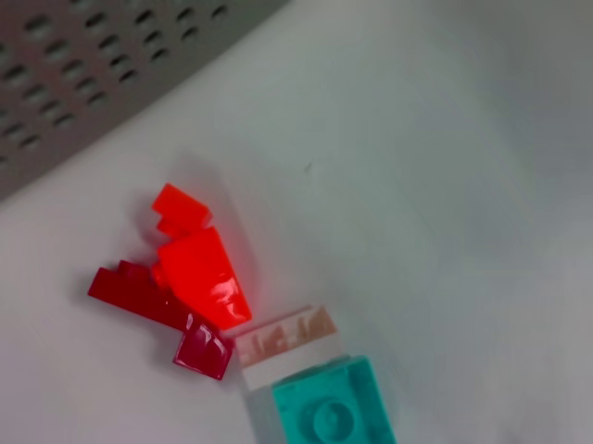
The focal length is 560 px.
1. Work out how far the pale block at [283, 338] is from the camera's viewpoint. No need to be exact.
7 inches
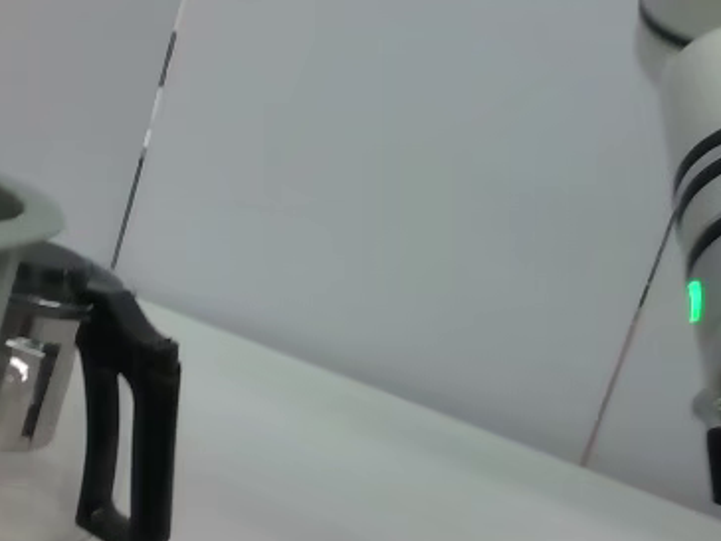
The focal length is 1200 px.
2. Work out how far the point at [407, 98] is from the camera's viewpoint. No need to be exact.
34 inches
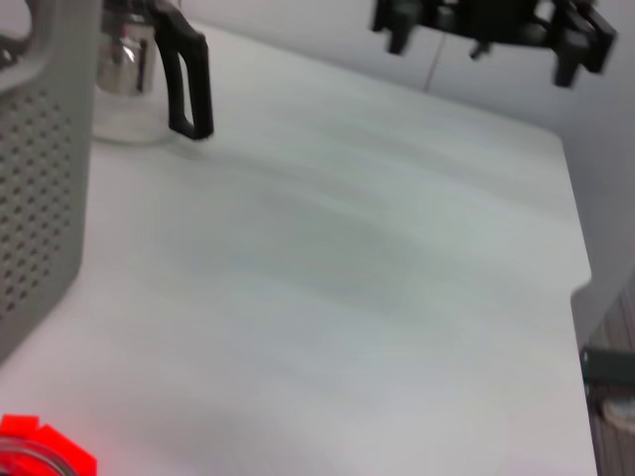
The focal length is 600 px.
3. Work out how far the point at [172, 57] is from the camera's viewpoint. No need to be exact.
20 inches
